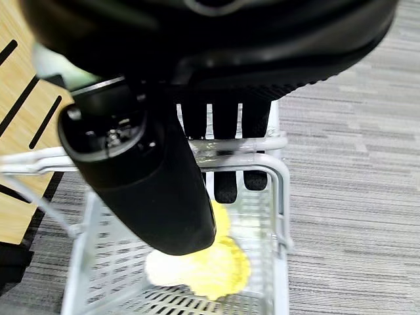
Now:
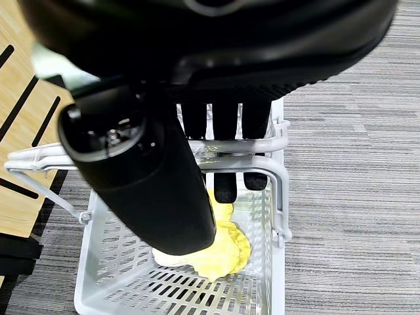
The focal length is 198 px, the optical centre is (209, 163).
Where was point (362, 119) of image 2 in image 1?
[364, 138]
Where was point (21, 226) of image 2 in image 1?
[12, 232]
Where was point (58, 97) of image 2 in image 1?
[59, 96]
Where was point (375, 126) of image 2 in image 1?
[376, 146]
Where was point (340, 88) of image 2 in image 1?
[343, 107]
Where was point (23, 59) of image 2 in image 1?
[25, 55]
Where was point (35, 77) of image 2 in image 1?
[35, 76]
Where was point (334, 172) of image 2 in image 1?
[336, 190]
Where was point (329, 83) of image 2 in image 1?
[333, 100]
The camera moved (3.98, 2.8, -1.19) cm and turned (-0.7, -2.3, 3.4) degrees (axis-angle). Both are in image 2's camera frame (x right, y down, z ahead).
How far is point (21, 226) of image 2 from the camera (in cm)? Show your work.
In image 1: (12, 232)
Lens distortion: small
With the camera's turn undone = (12, 232) rotated by (0.7, 2.3, -3.4) degrees = (32, 238)
Disparity in y = 238 - 226 = 12 px
Pixels from centre = 238 - 163 = 75 px
Depth = (focal length * move down - pixels from centre * move ahead) / disparity = (198 * 2.8 - 75 * (-1.19)) / 12 = (554.4 - (-89.25)) / 12 = 643.65 / 12 = 53.6 cm
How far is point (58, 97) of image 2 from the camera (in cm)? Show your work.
In image 1: (59, 96)
Lens distortion: small
With the camera's turn undone = (59, 96) rotated by (0.7, 2.3, -3.4) degrees = (67, 104)
Disparity in x = 67 - 58 = 9 px, too small to triangulate
Depth: about 65.8 cm
